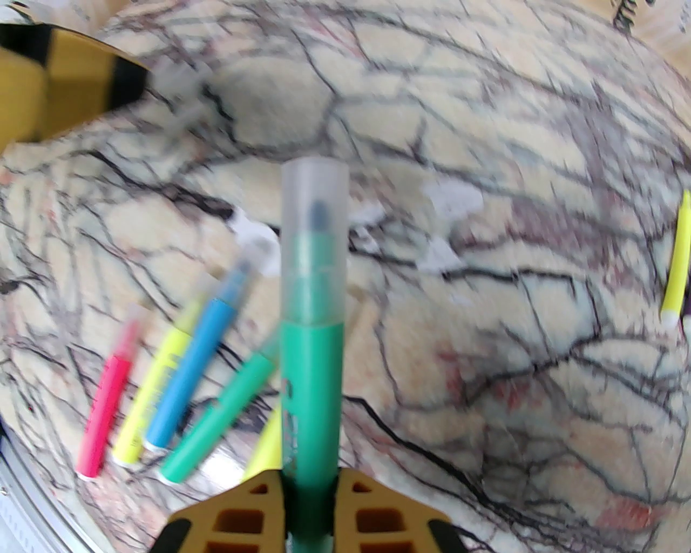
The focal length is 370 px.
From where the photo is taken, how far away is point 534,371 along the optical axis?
0.505 ft

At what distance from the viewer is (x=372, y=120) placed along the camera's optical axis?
21.7 cm

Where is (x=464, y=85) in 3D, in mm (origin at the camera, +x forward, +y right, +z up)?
(212, 109, 138)

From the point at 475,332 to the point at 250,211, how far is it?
0.146 m

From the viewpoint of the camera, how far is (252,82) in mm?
254

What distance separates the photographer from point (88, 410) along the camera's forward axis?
0.204 m

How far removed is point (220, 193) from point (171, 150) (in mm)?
69

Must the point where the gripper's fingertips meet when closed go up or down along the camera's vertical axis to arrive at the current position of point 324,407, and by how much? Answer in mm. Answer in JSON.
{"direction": "up", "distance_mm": 21}

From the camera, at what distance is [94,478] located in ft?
0.619

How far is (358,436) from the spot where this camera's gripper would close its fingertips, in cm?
8.4

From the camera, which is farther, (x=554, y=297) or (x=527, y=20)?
(x=527, y=20)

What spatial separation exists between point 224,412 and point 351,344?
0.241 ft

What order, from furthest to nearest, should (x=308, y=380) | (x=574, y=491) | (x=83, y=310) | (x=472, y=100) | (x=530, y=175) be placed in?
(x=83, y=310) → (x=472, y=100) → (x=530, y=175) → (x=574, y=491) → (x=308, y=380)

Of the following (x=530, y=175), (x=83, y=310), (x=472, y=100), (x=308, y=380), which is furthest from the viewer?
(x=83, y=310)

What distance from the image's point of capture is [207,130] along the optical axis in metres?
0.248

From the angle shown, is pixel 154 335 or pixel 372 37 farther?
pixel 372 37

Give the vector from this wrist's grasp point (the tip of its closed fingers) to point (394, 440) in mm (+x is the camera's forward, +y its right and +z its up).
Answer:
(72, 39, -30)

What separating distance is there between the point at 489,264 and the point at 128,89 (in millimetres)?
193

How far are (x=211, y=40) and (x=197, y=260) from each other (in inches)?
9.50

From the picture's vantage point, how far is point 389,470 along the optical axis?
0.158m

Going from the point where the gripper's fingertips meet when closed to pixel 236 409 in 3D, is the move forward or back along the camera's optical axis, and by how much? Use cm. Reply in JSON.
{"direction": "forward", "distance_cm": 8.5}

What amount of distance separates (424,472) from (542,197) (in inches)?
6.57

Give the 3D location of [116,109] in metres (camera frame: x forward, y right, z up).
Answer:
(0.124, -0.082, 0.072)

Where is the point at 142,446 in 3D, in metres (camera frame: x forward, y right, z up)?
(0.183, -0.101, -0.100)

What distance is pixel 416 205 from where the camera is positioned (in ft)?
0.637

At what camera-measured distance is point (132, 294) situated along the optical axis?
0.220 m
